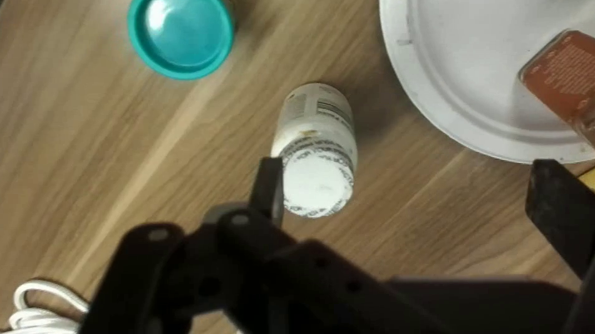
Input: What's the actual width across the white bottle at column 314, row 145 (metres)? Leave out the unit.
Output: 0.042
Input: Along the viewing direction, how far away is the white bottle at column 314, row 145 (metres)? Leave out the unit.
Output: 0.218
